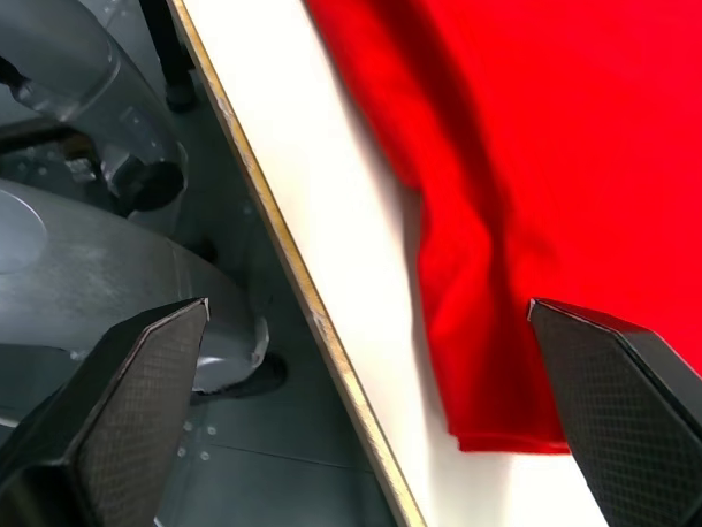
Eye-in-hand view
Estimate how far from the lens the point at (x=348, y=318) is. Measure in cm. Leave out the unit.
13
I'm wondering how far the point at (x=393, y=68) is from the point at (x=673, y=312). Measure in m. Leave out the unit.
0.11
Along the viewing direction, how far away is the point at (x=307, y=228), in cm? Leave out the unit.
14
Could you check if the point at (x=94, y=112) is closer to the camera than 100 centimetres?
Yes
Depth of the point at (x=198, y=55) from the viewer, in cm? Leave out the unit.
16
